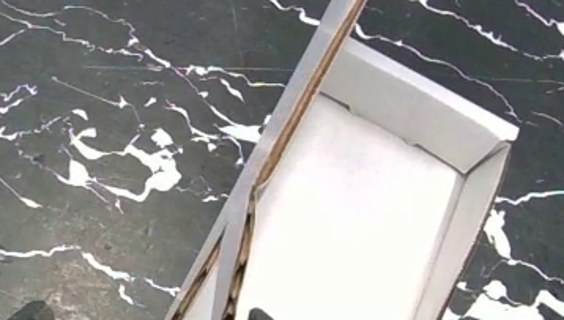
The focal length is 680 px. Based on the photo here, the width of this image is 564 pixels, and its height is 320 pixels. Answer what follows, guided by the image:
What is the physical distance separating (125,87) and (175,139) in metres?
0.03

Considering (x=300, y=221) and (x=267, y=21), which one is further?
(x=267, y=21)

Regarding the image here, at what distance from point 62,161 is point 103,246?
0.113ft

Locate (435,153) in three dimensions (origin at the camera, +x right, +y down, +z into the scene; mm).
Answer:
(56, -1, 275)

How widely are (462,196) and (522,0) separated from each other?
113 millimetres

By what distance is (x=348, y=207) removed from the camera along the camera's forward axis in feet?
0.83

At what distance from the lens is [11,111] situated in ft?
0.77

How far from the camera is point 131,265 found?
0.22m

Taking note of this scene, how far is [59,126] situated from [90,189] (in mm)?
27

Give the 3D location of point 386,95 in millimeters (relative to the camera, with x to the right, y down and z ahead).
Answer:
(36, -23, 264)

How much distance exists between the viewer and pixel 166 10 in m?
0.27

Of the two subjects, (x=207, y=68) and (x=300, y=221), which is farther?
(x=207, y=68)

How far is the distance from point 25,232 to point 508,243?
0.18 meters

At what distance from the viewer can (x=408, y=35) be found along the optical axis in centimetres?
30.6

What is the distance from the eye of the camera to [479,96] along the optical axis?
302 millimetres

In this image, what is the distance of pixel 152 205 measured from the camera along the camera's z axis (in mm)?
234

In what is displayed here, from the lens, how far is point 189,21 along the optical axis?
27.5cm

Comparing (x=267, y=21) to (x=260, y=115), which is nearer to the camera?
(x=260, y=115)

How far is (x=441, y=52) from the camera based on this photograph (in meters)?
0.31

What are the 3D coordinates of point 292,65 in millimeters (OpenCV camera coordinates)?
(2, -37, 280)

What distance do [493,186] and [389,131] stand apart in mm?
42
